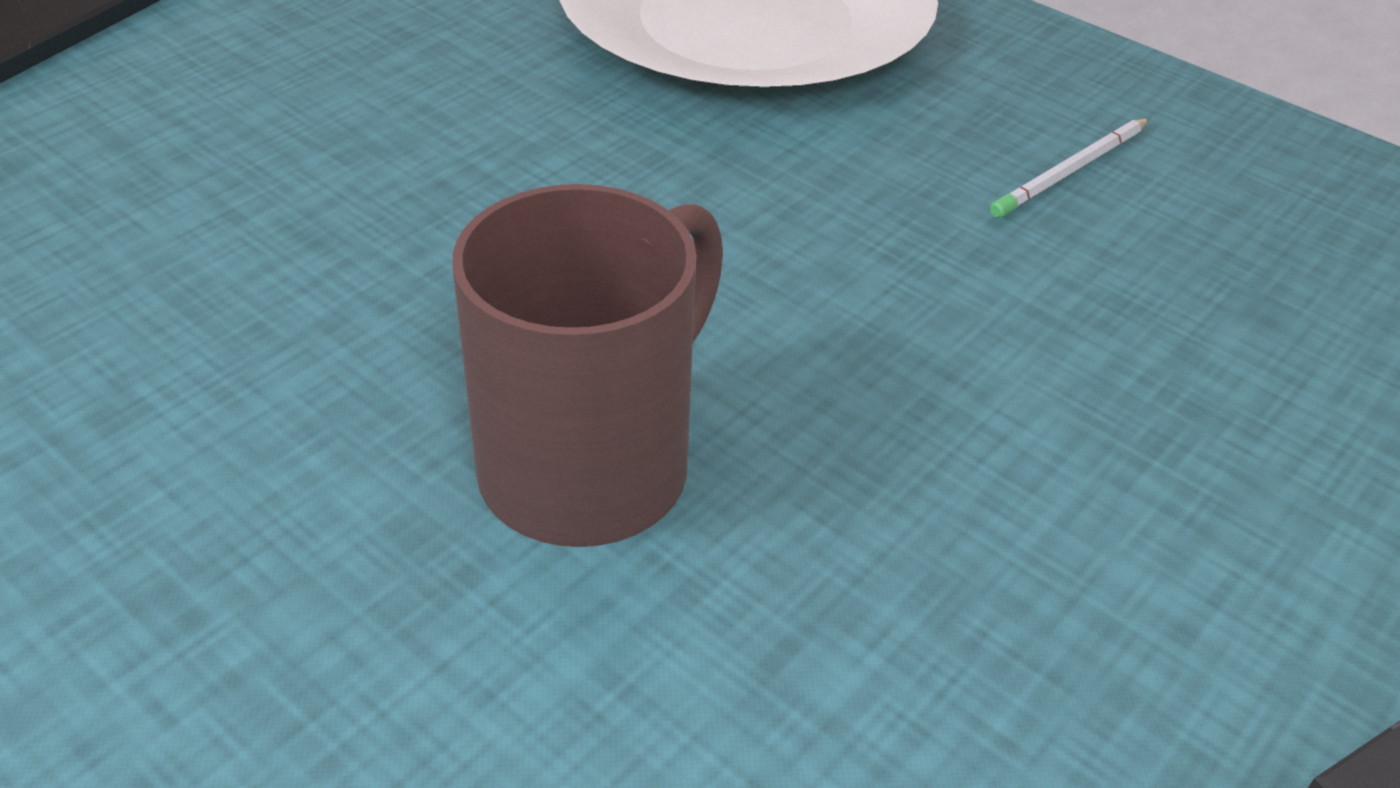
How far off is the mug @ x=582, y=392 from whoever took this picture?
0.401 m

Judge whether the pencil @ x=1065, y=168 lies more than 0.34 m away from the camera. Yes or no?
yes

what is distance of point x=699, y=550 to the camera
0.450 m

Give me the depth of point x=532, y=355.
0.392 m

I want the depth gap: how far behind point x=80, y=587 is point x=710, y=384?
0.078 m

For this image, determine the depth of point x=1391, y=343.
0.539 m

Not the pixel distance, the real one: how far is the pencil @ x=1065, y=168 from the mug @ x=582, y=392?
0.303 m

In this picture, how far from the camera is point x=348, y=735?
0.395 m

